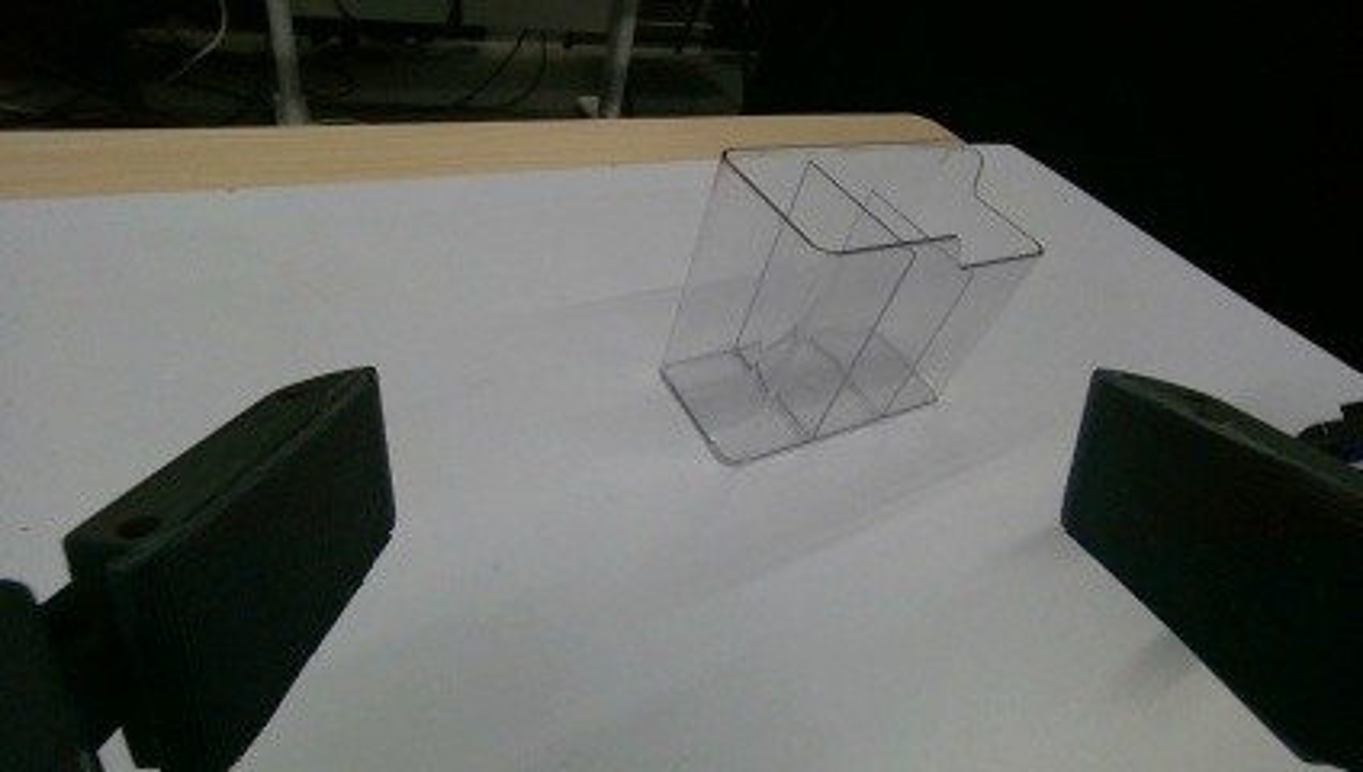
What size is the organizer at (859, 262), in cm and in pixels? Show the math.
Physical span ≈ 13.2 cm
Edge pixels: (680, 307), (1008, 296)
Span in the image = √((1008 - 680)² + (307 - 296)²) = 328 px
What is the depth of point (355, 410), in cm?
8.2
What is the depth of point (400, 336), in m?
0.281
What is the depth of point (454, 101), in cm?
176.2
